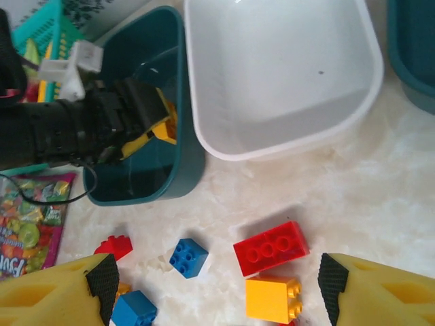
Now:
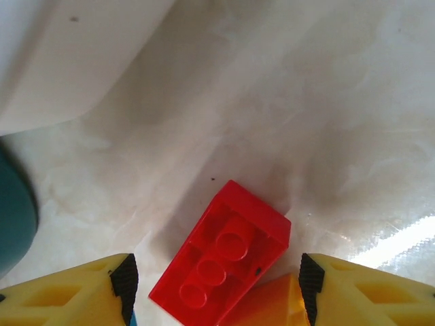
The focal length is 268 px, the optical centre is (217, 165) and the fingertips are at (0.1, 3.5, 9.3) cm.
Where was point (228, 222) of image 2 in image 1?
[287, 234]
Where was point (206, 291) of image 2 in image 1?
[259, 257]
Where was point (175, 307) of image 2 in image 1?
[241, 256]
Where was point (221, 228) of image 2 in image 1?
[282, 235]
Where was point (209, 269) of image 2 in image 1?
[266, 248]
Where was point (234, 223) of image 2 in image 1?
[289, 236]
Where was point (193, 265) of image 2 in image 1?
[260, 243]
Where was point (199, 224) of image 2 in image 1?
[272, 229]
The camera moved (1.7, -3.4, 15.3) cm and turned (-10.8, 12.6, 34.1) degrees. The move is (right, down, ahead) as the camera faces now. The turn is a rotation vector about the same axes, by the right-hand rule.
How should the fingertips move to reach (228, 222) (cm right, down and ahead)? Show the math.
Match in image 1: (287, 234)
Lens distortion: small
Corrected for the turn = (287, 234) rotated by (10.8, -12.6, -34.1) degrees = (240, 152)
Disparity in y = 152 - 222 = -70 px
Pixels from centre = 152 - 165 = -13 px
Depth = (focal length * move down - pixels from centre * move ahead) / disparity = (268 * (-3.4) - (-13) * 15.3) / (-70) = (-911.2 - (-198.9)) / (-70) = -712.3 / (-70) = 10.2 cm
Right of the camera = (x - centre x) * depth / focal length = (228 - 217) * 10.2 / 268 = 0.4 cm
Down from the camera = (y - centre y) * depth / focal length = (222 - 165) * 10.2 / 268 = 2.2 cm
Offset = (right, down, depth) - fingertips = (0.4, 2.2, 10.2) - (0.1, 3.5, 9.3) = (0.3, -1.3, 0.9) cm
Between the fingers? maybe
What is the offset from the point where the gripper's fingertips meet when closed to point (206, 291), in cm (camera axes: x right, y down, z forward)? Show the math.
Match in image 1: (259, 257)
Lens distortion: small
Corrected for the turn = (259, 257) rotated by (10.8, -12.6, -34.1) degrees = (230, 184)
Disparity in y = 184 - 291 = -107 px
Pixels from centre = 184 - 165 = 19 px
Depth = (focal length * move down - pixels from centre * move ahead) / disparity = (268 * (-3.4) - 19 * 15.3) / (-107) = (-911.2 - 290.7) / (-107) = -1201.9 / (-107) = 11.2 cm
Right of the camera = (x - centre x) * depth / focal length = (206 - 217) * 11.2 / 268 = -0.5 cm
Down from the camera = (y - centre y) * depth / focal length = (291 - 165) * 11.2 / 268 = 5.3 cm
Offset = (right, down, depth) - fingertips = (-0.5, 5.3, 11.2) - (0.1, 3.5, 9.3) = (-0.6, 1.8, 1.9) cm
Between the fingers? no
